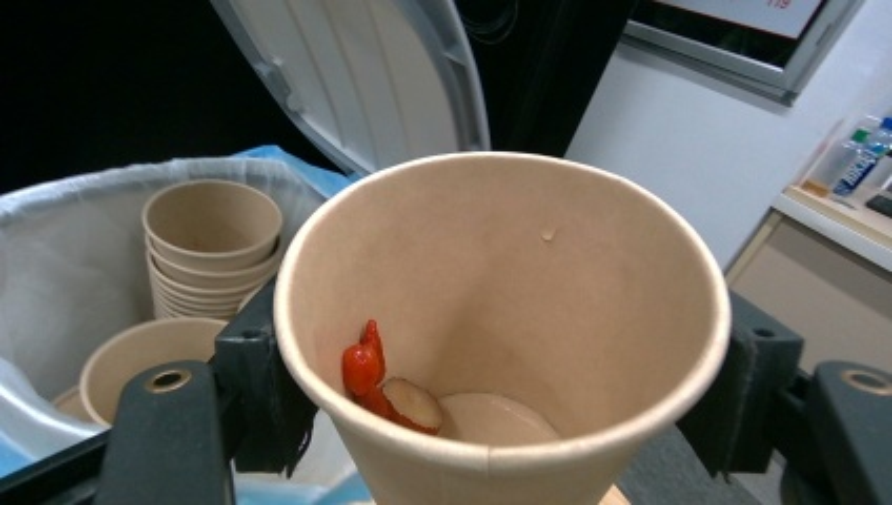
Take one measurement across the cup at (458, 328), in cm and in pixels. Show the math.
True size ≈ 6.6 cm
Edges: (276, 328), (728, 328)
Apparent size = 728 − 276 = 452 px
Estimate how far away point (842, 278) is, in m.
1.104
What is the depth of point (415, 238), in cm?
11.3
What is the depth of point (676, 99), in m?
1.349
